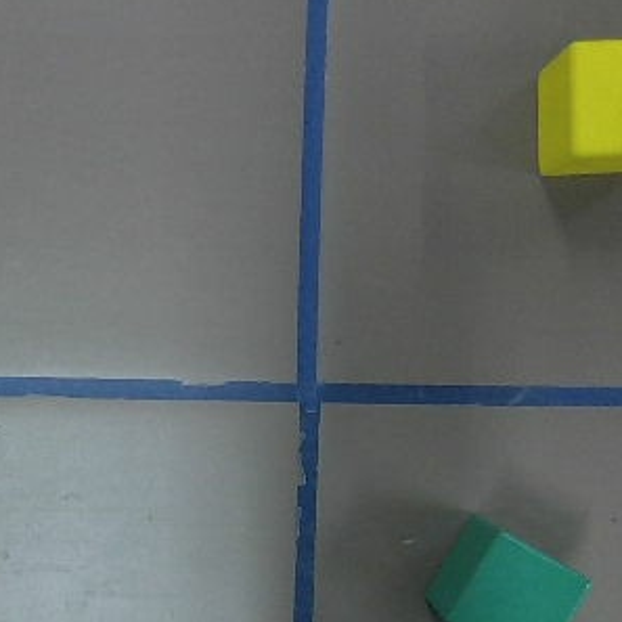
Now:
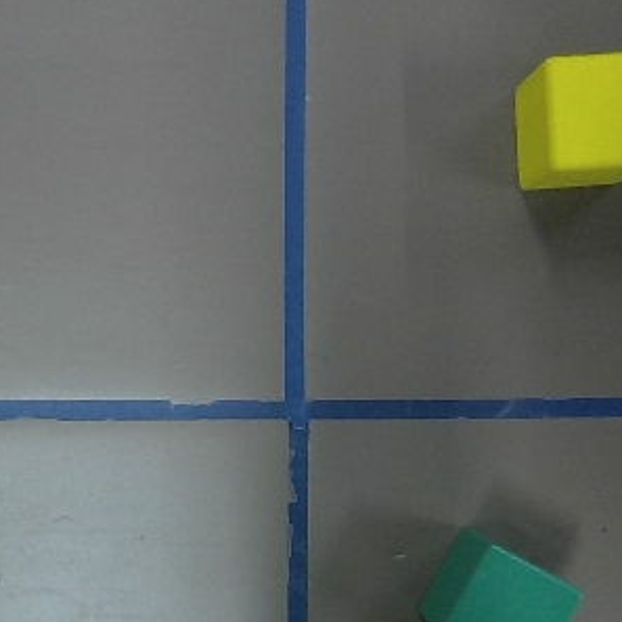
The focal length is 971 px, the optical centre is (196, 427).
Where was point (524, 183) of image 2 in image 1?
[544, 169]
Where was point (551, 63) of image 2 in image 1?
[576, 47]
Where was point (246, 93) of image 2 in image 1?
[265, 71]
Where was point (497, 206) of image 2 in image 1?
[516, 191]
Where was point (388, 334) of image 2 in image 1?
[402, 318]
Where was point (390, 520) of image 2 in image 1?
[399, 505]
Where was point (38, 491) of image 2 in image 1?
[48, 468]
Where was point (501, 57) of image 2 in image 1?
[524, 40]
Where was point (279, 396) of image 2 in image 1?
[291, 379]
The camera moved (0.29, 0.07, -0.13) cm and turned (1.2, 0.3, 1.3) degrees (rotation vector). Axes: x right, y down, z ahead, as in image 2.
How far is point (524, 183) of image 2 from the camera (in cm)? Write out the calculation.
In image 1: (544, 169)
Lens distortion: small
Corrected for the turn = (544, 169) rotated by (-1.2, -0.3, -1.3) degrees = (531, 183)
Disparity in x = 531 - 524 = 7 px, too small to triangulate
Depth by eye ~ 46.9 cm
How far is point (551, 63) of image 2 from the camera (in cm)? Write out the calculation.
In image 1: (576, 47)
Lens distortion: small
Corrected for the turn = (576, 47) rotated by (-1.2, -0.3, -1.3) degrees = (559, 63)
Disparity in x = 559 - 551 = 8 px, too small to triangulate
Depth by eye ~ 42.4 cm
